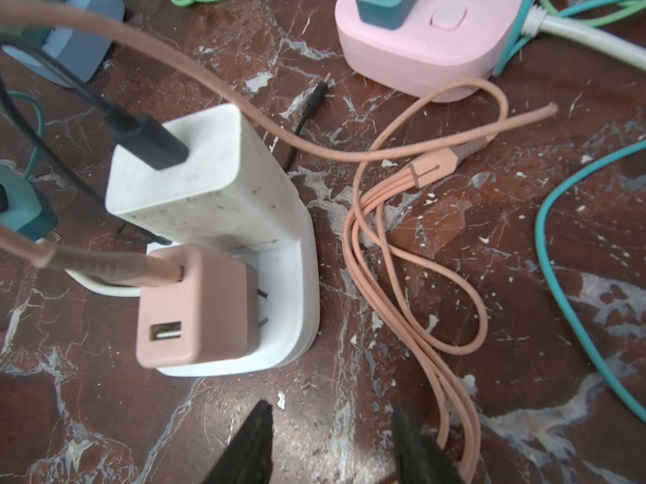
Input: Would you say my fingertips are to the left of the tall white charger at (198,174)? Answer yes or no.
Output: No
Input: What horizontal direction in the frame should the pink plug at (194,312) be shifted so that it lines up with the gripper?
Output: Right
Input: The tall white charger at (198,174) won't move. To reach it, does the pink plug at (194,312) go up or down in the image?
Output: Up
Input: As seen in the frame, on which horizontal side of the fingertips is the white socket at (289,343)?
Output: Left
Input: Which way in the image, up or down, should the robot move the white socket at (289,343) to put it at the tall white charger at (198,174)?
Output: Up
